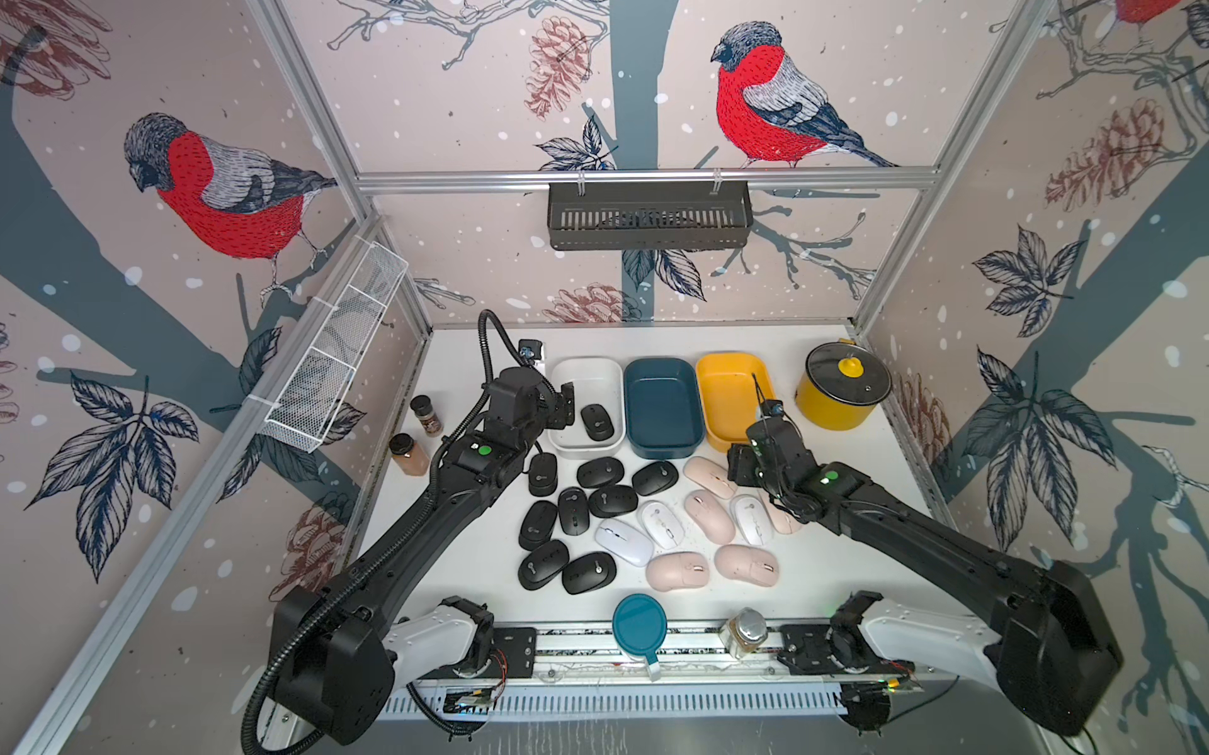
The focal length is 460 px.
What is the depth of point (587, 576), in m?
0.812
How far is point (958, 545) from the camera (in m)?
0.476
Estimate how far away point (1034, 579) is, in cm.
43.3
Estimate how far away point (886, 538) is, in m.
0.520
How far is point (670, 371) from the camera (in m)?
1.066
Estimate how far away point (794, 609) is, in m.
0.789
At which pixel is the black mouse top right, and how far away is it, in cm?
(658, 477), 92.1 cm
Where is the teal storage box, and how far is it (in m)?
(664, 402), 1.068 m
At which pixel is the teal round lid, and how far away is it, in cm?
(640, 621), 70.6 cm
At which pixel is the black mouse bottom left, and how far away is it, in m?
(555, 555), 0.824 m
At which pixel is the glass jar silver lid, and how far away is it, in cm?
(743, 633), 67.1 cm
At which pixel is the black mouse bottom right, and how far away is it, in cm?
(594, 571), 80.5 cm
